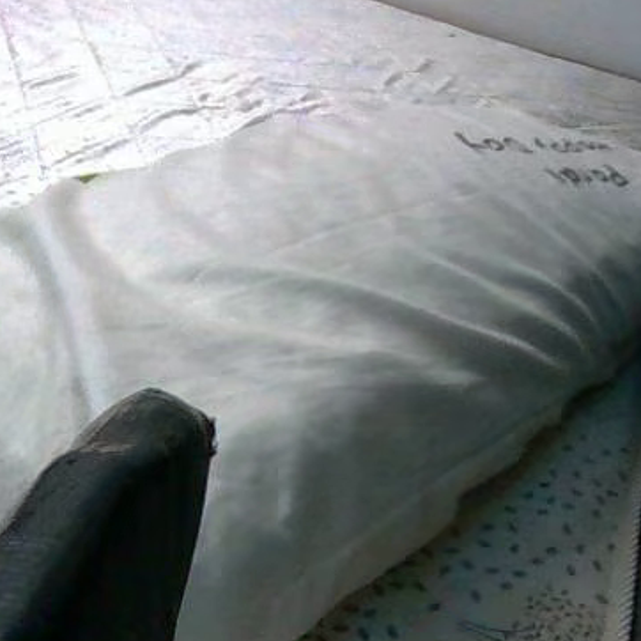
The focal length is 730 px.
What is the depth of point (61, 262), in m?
0.34
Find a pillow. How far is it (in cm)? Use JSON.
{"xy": [385, 294], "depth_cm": 34.4}
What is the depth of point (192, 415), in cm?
9.5
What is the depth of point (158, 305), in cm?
31.1
